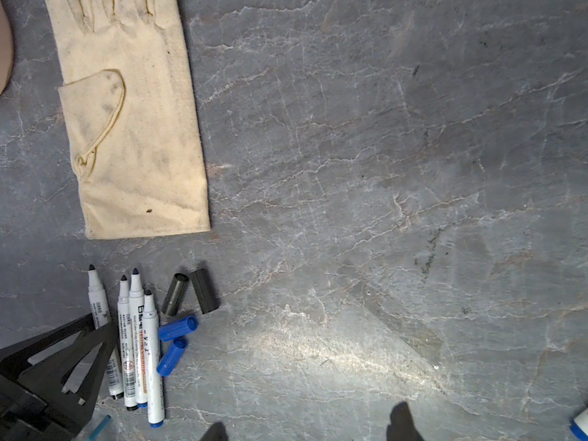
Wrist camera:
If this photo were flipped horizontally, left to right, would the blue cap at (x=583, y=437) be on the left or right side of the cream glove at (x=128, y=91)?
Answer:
left
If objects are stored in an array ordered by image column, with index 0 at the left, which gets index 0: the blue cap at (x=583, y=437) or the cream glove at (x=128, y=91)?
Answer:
the cream glove
